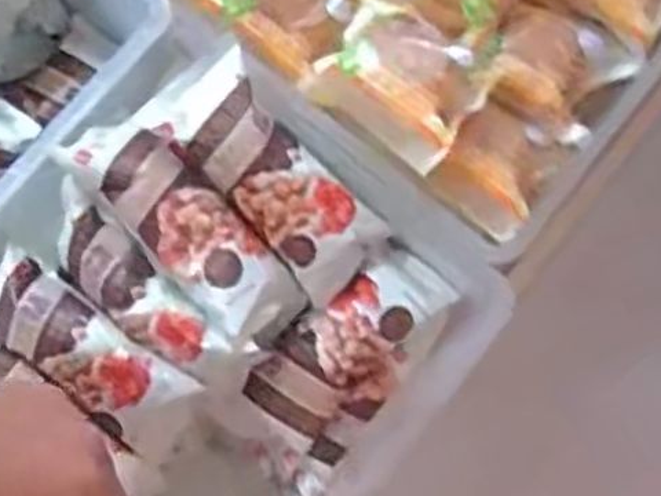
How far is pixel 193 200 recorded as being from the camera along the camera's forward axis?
542 millimetres

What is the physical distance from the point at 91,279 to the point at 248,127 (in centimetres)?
13.7

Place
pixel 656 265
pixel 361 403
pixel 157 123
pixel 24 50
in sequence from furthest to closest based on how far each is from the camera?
pixel 656 265
pixel 24 50
pixel 361 403
pixel 157 123

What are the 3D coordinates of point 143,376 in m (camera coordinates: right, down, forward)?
(-0.115, 0.079, 0.554)

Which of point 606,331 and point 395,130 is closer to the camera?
point 395,130

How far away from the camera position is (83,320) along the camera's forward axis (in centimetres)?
55.9

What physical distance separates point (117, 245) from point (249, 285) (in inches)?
3.47

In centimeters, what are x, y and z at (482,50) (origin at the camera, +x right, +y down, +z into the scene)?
(9.6, -12.5, 57.6)

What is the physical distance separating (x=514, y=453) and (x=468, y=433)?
0.241 feet

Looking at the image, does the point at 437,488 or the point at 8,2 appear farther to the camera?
the point at 437,488

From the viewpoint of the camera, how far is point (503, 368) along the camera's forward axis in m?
1.42

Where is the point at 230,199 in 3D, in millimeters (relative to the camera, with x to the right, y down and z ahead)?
(-61, -30, 551)

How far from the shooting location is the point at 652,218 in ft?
4.42

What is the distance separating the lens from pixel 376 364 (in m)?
0.60

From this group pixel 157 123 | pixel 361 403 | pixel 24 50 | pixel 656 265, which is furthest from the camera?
pixel 656 265

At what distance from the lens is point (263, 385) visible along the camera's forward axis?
579 mm

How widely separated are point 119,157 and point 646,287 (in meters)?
1.00

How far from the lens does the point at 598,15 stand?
1.968ft

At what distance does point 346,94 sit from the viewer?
575mm

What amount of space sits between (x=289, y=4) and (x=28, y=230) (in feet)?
0.79

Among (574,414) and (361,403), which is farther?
(574,414)

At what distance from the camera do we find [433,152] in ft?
1.79

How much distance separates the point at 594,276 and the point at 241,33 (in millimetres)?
922
